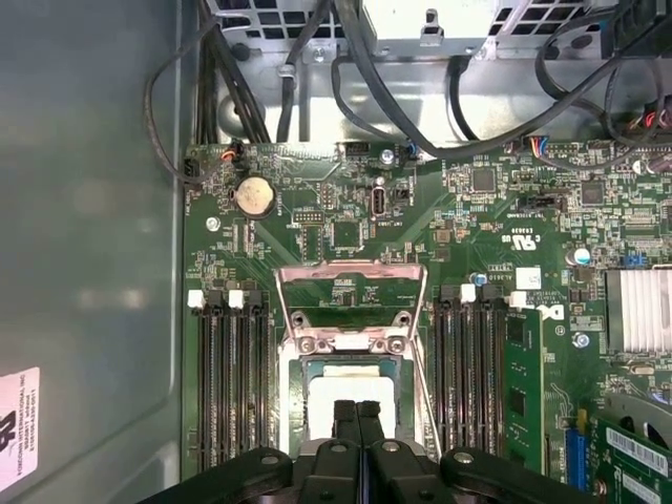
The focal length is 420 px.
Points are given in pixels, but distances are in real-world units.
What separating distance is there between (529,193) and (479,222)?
32 mm

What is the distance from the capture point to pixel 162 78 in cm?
20.5

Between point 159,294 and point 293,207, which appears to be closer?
point 159,294

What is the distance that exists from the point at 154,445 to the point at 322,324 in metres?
0.10

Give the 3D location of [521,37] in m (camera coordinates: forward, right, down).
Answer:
(0.235, 0.107, -0.125)

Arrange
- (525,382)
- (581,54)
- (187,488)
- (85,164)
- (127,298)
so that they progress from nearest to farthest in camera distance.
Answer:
(187,488) < (85,164) < (127,298) < (525,382) < (581,54)

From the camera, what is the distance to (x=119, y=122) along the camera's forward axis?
0.542ft

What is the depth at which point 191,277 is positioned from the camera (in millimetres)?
224

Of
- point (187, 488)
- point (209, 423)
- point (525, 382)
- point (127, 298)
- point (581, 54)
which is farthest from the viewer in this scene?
point (581, 54)

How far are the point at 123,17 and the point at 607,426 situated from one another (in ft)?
0.90

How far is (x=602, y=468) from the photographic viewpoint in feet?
0.63

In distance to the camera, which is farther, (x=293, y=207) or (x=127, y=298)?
(x=293, y=207)

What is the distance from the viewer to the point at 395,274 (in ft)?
0.71

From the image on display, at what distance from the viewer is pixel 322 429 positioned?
0.686 ft

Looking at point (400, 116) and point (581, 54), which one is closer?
point (400, 116)

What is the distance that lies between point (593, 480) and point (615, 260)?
0.11 m

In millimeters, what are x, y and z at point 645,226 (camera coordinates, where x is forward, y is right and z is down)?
(220, 166, -16)

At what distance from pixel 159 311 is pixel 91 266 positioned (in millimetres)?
60

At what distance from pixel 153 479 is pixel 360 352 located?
11.7cm

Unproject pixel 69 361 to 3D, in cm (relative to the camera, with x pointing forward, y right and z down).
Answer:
(13.5, -8.6, 3.4)

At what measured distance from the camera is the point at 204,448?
21.7 cm

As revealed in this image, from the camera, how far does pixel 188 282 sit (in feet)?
0.73

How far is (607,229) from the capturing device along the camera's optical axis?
220mm
